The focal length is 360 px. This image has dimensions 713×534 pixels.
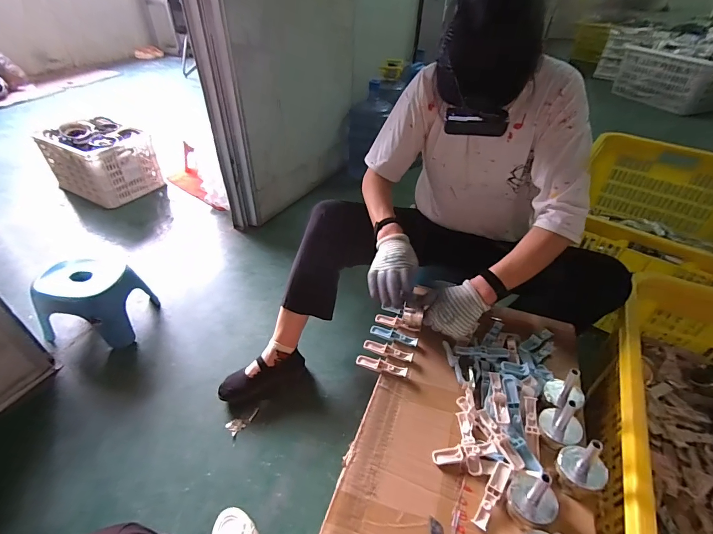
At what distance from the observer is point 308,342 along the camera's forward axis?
3.628ft

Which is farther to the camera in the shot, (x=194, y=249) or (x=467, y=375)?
(x=194, y=249)

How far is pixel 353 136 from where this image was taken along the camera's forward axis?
1872 mm

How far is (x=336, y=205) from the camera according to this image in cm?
94.4

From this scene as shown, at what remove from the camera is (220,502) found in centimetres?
79.1

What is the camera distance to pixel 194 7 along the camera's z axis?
106.6 cm

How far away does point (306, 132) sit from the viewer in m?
1.580

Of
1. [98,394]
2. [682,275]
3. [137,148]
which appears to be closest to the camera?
[98,394]

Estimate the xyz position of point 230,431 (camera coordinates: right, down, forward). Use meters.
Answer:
(-0.322, 0.420, 0.904)

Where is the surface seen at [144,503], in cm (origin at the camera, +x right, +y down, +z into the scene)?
(-48.5, 54.0, 79.9)

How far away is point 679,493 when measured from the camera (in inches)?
26.60

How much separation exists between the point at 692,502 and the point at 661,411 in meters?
0.154

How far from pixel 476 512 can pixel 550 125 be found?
28.24 inches

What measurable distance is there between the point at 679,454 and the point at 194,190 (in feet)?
6.262

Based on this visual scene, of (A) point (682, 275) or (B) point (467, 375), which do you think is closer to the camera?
(B) point (467, 375)

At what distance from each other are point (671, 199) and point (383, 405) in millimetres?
1664

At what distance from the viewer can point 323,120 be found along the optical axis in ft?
5.530

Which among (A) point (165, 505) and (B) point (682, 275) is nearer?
(A) point (165, 505)

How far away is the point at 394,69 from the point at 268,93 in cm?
114.3

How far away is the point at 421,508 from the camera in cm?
53.1

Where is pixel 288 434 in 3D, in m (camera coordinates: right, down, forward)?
(-0.174, 0.426, 0.907)

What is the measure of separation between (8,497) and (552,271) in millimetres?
1322

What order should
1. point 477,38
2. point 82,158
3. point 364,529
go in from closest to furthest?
point 364,529 → point 477,38 → point 82,158
